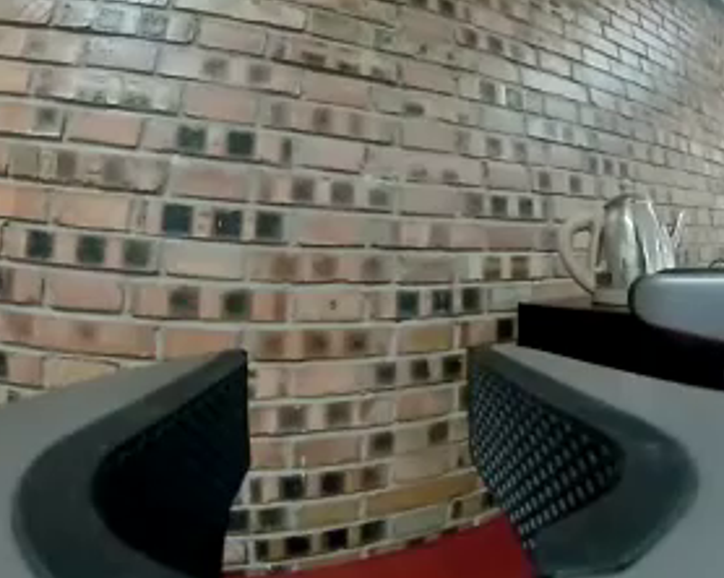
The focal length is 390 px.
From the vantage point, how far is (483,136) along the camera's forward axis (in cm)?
71.5

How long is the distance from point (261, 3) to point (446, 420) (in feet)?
2.659

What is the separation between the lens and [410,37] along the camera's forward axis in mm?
638

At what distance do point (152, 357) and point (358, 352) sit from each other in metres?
0.312

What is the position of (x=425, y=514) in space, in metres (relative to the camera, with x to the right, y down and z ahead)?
(0.117, 0.431, 0.738)

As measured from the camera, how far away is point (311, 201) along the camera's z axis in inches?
23.67

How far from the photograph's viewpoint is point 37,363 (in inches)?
18.95

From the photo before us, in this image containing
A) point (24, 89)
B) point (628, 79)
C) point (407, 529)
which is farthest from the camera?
point (628, 79)

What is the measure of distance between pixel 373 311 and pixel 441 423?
25.3 cm

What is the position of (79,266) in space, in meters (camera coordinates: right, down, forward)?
(-0.395, -0.011, 0.489)

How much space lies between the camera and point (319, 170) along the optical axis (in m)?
0.601

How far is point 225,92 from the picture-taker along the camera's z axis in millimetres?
532

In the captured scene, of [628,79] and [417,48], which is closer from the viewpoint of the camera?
[417,48]

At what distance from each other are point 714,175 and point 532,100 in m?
1.001

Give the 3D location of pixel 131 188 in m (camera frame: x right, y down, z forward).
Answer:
(-0.332, -0.128, 0.503)

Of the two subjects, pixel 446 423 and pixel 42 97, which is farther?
pixel 446 423

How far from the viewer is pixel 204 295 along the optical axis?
0.559 m

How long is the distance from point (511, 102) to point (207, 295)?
27.60 inches

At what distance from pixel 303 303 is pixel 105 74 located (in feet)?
1.533

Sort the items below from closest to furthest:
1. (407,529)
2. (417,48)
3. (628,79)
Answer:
1. (417,48)
2. (407,529)
3. (628,79)

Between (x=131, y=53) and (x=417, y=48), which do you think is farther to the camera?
(x=417, y=48)

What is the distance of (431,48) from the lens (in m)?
0.656

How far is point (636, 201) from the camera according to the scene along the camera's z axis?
2.021 feet
